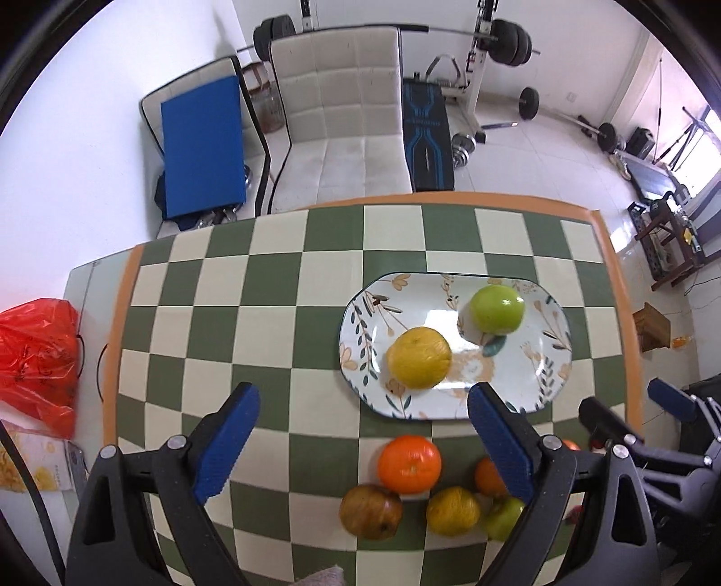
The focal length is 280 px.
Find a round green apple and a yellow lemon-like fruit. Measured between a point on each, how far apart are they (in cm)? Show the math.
Round green apple: at (496, 306), depth ≈ 26.2 cm
Yellow lemon-like fruit: at (419, 359), depth ≈ 24.4 cm
Gap in the image plane ≈ 10.0 cm
Depth gap = 26.2 − 24.4 = 1.8 cm
Total distance = √(gap in the image plane² + depth gap²) = √(10.0² + 1.8²) = 10.2 cm
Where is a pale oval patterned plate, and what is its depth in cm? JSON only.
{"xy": [527, 365], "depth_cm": 28.5}
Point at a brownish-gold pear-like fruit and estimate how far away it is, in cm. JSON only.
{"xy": [371, 511], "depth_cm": 20.7}
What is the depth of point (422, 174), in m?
1.194
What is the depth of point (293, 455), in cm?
27.9
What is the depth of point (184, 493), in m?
0.048
